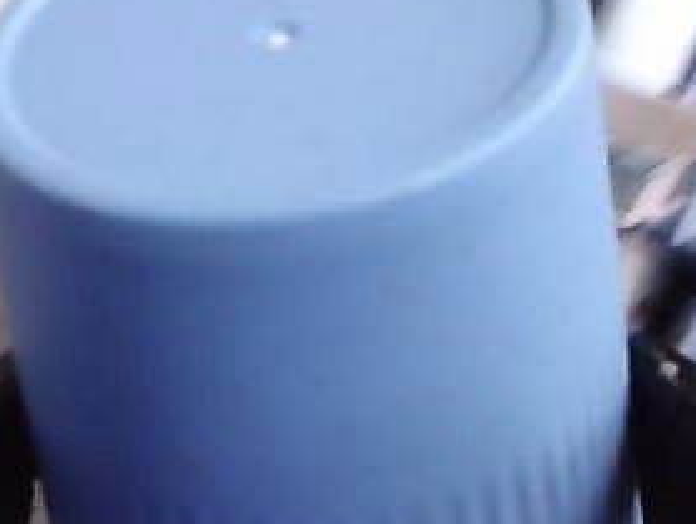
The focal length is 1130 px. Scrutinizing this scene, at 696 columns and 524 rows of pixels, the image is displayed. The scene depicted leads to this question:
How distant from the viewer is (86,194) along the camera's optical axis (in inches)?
3.33

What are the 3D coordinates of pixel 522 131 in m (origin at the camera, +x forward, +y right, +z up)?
(0.087, 0.013, 0.010)

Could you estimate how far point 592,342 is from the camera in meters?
0.102

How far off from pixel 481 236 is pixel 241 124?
0.021 metres

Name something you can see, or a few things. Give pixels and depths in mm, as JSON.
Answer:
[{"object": "pale blue plastic cup", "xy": [294, 174], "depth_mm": 84}]

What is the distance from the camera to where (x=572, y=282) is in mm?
96

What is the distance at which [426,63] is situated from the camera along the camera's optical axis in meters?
0.092

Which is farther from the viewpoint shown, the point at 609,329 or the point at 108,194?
the point at 609,329

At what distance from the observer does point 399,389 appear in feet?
0.294

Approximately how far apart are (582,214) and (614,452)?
2.8 centimetres

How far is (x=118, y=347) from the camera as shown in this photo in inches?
3.53

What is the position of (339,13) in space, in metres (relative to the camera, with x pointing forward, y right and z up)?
(0.098, -0.001, 0.022)

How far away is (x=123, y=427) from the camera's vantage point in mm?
94

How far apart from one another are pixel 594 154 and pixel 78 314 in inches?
1.76

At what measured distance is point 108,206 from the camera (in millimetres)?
84

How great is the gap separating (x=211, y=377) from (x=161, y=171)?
0.016 meters
